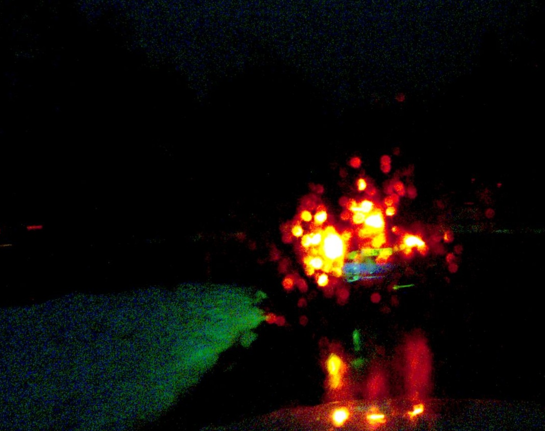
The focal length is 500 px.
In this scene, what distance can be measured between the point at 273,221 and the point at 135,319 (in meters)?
40.8

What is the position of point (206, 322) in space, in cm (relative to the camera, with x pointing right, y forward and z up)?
(-74, 663, -129)

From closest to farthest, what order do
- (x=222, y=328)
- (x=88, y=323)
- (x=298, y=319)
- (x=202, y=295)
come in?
(x=222, y=328) → (x=88, y=323) → (x=298, y=319) → (x=202, y=295)

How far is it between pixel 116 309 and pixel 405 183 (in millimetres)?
4398

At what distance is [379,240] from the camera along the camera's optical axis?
7738 mm

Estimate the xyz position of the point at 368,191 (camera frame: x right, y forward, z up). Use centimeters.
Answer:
(153, 795, 37)

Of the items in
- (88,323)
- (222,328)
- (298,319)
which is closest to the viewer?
(222,328)

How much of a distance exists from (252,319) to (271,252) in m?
11.7

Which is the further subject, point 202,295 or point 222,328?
point 202,295

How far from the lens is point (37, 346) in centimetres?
581

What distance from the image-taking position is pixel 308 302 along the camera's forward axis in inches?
326

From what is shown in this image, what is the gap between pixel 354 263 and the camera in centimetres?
783

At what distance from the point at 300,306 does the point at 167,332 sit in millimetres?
2318

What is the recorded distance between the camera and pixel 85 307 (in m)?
7.90

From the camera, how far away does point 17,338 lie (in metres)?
6.21

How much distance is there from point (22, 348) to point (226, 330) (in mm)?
1891

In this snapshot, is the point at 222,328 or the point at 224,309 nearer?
the point at 222,328

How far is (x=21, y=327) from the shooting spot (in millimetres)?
6798

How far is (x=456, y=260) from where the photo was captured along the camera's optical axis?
42.1ft

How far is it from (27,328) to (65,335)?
2.68ft

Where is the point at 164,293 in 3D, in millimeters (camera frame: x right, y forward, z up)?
(-1708, 9403, -1307)

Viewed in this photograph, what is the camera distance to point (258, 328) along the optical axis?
6.69m

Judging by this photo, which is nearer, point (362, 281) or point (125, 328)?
point (125, 328)
